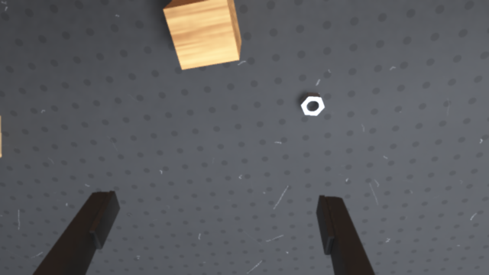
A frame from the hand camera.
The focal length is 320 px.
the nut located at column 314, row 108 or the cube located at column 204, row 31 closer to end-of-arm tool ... cube
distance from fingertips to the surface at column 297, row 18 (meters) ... 0.173
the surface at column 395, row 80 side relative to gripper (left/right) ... right
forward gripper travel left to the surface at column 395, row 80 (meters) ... 0.167
